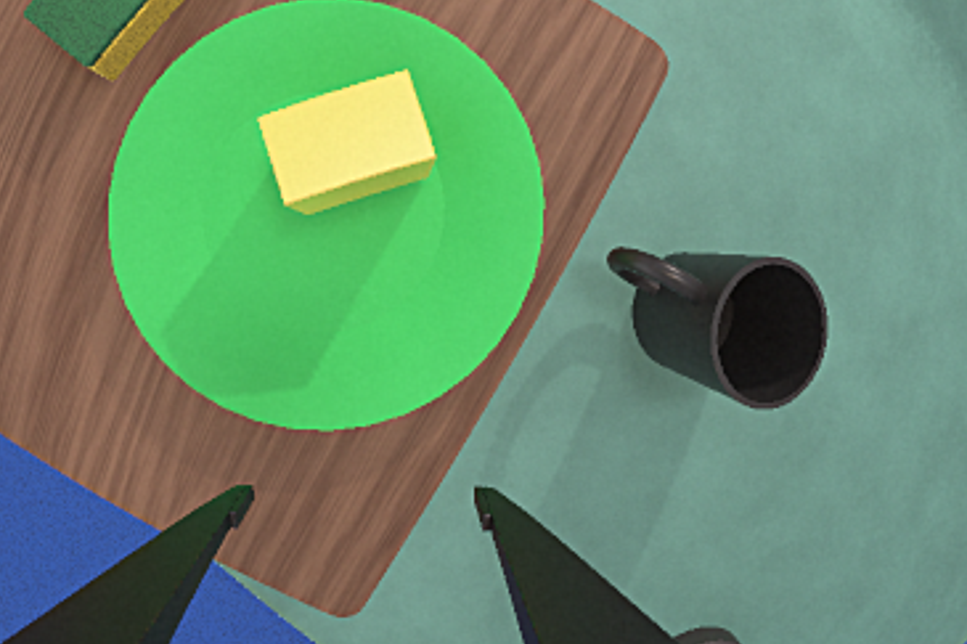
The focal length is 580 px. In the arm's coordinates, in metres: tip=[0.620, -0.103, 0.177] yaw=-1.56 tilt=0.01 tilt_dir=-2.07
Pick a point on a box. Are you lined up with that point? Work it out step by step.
Box: at (348, 144)
Where the gripper would land: (376, 391)
Gap right in the picture ≈ -0.009 m
Gap up in the picture ≈ 0.109 m
Picture right, in the arm's axes = (cos(yaw), sin(yaw)) = (cos(-1.56), sin(-1.56)) = (0.011, -1.000)
Picture up, in the arm's axes = (-sin(yaw), cos(yaw)) = (1.000, 0.011)
Move = gap right × picture right + gap up × picture up = -0.009 × (0.011, -1.000) + 0.109 × (1.000, 0.011) = (0.109, 0.010) m
Target = tip + move = (0.620, -0.103) + (0.109, 0.010) = (0.729, -0.093) m
Length of the move = √(0.109² + 0.010²) = 0.109 m
Lined up (within 0.02 m)? 0.109 ≥ 0.02, so no
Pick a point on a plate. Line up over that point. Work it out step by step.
Plate: at (343, 271)
Where the gripper would land: (376, 391)
Gap right in the picture ≈ -0.016 m
Gap up in the picture ≈ 0.058 m
Picture right, in the arm's axes = (cos(yaw), sin(yaw)) = (cos(-1.56), sin(-1.56)) = (0.011, -1.000)
Picture up, in the arm's axes = (-sin(yaw), cos(yaw)) = (1.000, 0.011)
Move = gap right × picture right + gap up × picture up = -0.016 × (0.011, -1.000) + 0.058 × (1.000, 0.011) = (0.058, 0.017) m
Target = tip + move = (0.620, -0.103) + (0.058, 0.017) = (0.678, -0.086) m
Length of the move = √(0.058² + 0.017²) = 0.060 m
Lined up already (within 0.02 m)? 0.060 ≥ 0.02, so no
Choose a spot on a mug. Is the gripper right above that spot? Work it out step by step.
Mug: at (753, 324)
Where the gripper would land: (376, 391)
Gap right in the picture ≈ 0.197 m
Gap up in the picture ≈ 0.039 m
Picture right, in the arm's axes = (cos(yaw), sin(yaw)) = (cos(-1.56), sin(-1.56)) = (0.011, -1.000)
Picture up, in the arm's axes = (-sin(yaw), cos(yaw)) = (1.000, 0.011)
Move = gap right × picture right + gap up × picture up = 0.197 × (0.011, -1.000) + 0.039 × (1.000, 0.011) = (0.041, -0.197) m
Target = tip + move = (0.620, -0.103) + (0.041, -0.197) = (0.661, -0.300) m
Length of the move = √(0.041² + (-0.197)²) = 0.201 m
Lined up (within 0.02 m)? 0.201 ≥ 0.02, so no
